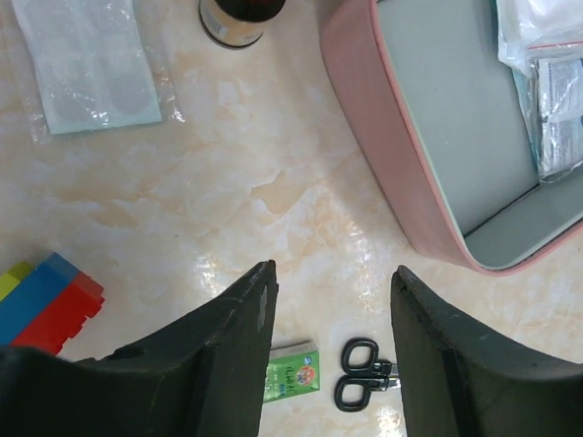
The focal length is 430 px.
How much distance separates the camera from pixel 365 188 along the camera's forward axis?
1.109ft

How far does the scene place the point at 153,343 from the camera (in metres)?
0.081

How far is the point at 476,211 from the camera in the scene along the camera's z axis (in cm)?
36.1

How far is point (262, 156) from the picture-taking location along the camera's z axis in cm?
31.3

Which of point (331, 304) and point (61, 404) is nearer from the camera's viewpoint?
point (61, 404)

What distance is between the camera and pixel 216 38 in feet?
0.956

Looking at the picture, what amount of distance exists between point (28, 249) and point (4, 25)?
5.27 inches

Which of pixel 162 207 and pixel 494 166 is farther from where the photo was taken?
pixel 494 166

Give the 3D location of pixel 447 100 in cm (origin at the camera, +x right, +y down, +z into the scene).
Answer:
(12.9, -9.7, 34.0)

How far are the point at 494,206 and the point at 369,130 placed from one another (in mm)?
151

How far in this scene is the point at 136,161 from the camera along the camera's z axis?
0.953ft

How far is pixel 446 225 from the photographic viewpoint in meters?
0.269

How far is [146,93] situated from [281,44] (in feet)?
0.327

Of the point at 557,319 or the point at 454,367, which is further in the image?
the point at 557,319

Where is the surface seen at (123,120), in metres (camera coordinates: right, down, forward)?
(-0.106, -0.062, 0.282)

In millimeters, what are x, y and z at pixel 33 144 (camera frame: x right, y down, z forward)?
(-157, -45, 274)

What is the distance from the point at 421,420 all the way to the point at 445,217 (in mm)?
193

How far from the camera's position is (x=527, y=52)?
0.328 m

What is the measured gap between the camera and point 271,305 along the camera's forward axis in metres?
0.139

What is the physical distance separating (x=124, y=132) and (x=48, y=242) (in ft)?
0.277

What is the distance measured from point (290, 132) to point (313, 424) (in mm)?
237

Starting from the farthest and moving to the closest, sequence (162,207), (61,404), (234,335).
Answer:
(162,207), (234,335), (61,404)

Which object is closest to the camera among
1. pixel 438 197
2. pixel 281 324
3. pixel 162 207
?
pixel 438 197
